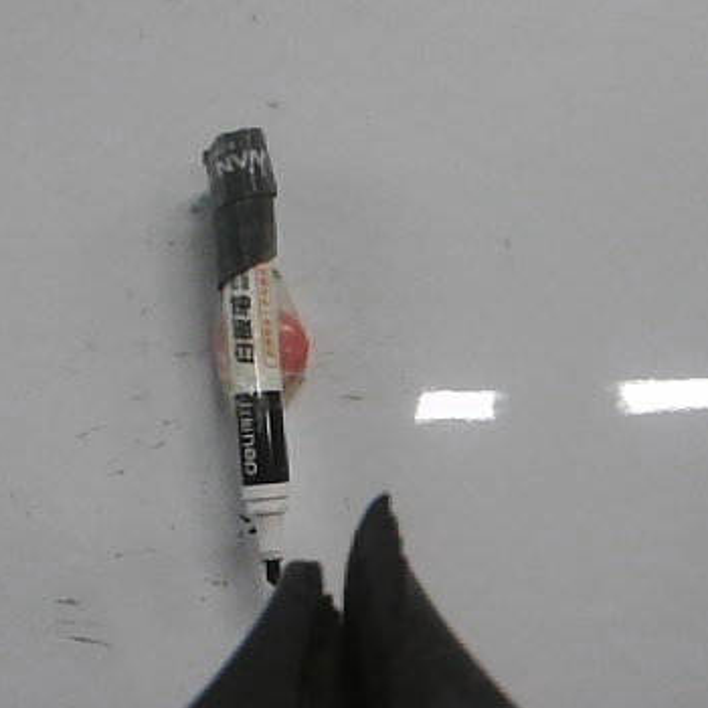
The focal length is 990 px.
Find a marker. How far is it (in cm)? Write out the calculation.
Location: (239, 166)
Edge pixels: (221, 359), (280, 354)
Size in the image = √((280 − 221)² + (359 − 354)²) = 59 px
Actual size ≈ 1.8 cm
Distance from the camera = focal length × actual size ÷ size in the image = 990 × 1.8 ÷ 59 = 30.2 cm
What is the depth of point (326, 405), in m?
0.337
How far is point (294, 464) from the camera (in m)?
0.336
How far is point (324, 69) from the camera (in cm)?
34.9
